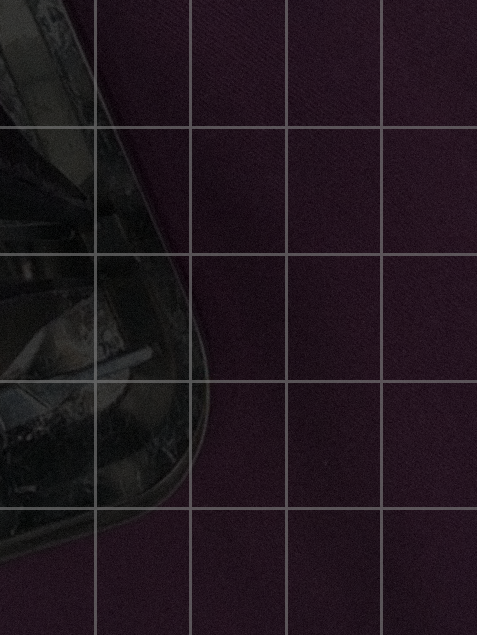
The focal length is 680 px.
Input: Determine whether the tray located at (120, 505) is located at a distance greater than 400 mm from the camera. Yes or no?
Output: no
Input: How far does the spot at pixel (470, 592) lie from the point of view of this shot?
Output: Along the camera's viewing axis, the spot at pixel (470, 592) is 138 mm out.
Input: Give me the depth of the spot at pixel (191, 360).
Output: The z-distance from the camera to the spot at pixel (191, 360) is 142 mm.
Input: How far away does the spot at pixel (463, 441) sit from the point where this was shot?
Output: The distance between the lens and the spot at pixel (463, 441) is 133 mm.
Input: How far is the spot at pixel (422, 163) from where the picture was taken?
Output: Seen from the camera, the spot at pixel (422, 163) lies at a depth of 126 mm.
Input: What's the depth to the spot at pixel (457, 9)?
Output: The camera depth at the spot at pixel (457, 9) is 120 mm.
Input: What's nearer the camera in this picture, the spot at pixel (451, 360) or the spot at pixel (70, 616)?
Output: Of the spot at pixel (70, 616) and the spot at pixel (451, 360), the one nearer the lens is the spot at pixel (451, 360).
